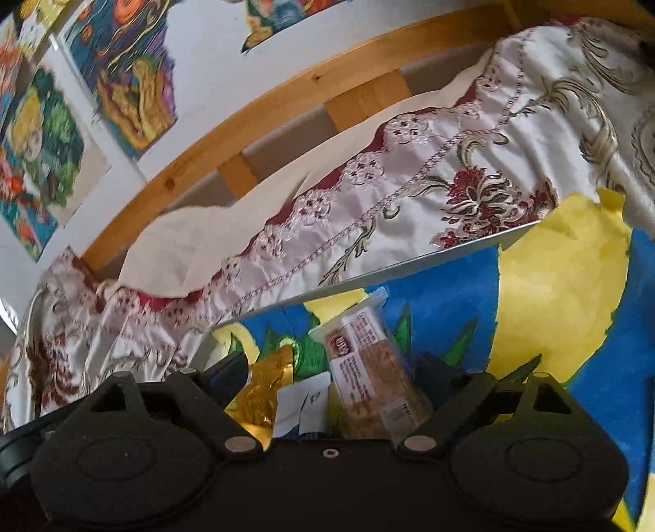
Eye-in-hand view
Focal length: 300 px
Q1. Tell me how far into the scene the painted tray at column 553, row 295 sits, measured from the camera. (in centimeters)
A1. 13.9 cm

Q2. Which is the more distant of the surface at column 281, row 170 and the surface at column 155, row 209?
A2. the surface at column 155, row 209

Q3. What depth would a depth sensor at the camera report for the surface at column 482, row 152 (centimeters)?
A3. 23.3 cm

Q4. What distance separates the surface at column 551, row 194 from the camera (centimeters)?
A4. 17.2 cm

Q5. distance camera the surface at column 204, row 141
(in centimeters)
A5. 39.8 cm

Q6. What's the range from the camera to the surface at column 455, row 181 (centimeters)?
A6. 24.6 cm

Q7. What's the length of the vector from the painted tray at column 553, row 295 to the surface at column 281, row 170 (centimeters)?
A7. 34.3 cm

